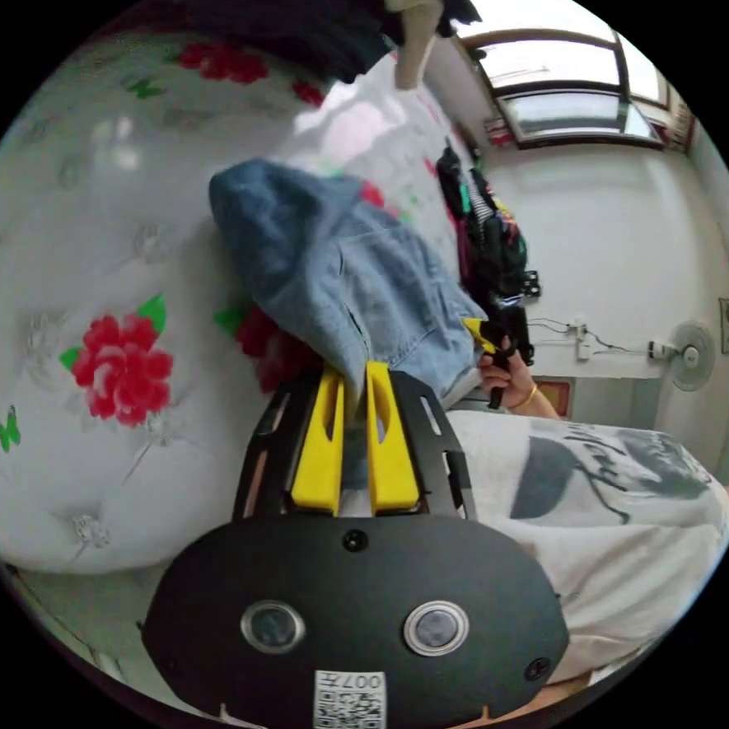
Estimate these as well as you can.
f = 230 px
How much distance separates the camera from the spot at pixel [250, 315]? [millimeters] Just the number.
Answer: 199
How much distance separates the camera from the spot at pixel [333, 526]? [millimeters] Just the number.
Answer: 49
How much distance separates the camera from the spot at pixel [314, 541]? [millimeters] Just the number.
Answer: 45
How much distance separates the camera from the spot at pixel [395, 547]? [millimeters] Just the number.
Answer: 45
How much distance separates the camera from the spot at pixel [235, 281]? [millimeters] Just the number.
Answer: 187
